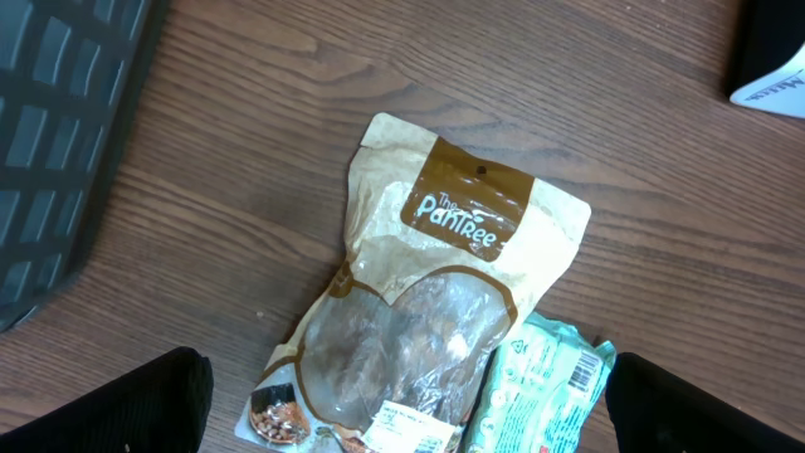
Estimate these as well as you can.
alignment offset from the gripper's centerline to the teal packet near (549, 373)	Right by 96 mm and down by 133 mm.
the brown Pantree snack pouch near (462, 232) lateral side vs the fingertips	Right.
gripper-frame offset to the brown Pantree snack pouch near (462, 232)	Right by 36 mm, down by 41 mm and forward by 154 mm.
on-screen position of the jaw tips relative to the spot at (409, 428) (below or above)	Above.
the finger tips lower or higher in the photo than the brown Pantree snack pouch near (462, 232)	Lower.
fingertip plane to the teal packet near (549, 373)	129 mm.
